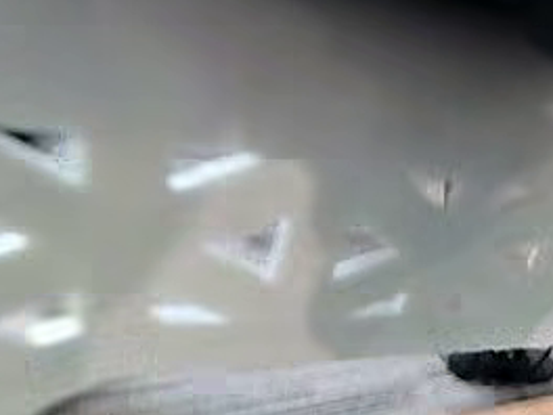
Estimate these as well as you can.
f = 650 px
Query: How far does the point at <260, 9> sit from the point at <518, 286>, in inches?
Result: 2.3
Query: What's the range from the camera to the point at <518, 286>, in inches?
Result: 4.1
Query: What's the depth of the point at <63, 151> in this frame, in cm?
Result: 7.7
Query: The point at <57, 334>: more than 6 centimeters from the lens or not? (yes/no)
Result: Yes.
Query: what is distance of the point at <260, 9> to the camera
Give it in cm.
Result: 7.5
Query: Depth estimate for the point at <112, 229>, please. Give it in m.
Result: 0.078
